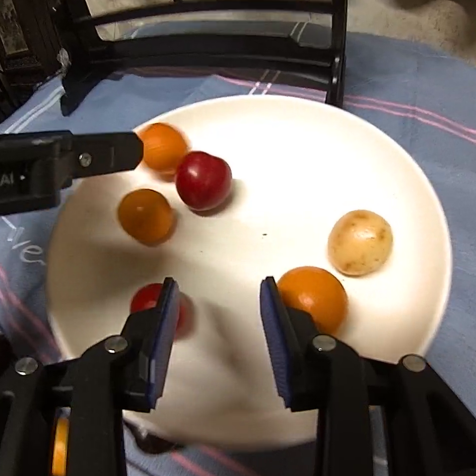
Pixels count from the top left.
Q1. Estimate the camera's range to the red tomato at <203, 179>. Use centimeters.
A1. roughly 19.3 cm

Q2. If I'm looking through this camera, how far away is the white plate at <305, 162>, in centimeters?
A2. roughly 22.6 cm

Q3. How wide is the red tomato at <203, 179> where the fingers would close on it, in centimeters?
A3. roughly 3.7 cm

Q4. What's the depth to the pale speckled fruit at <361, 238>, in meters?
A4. roughly 0.148 m

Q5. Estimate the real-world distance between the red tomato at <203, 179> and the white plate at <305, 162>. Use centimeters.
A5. roughly 8.5 cm

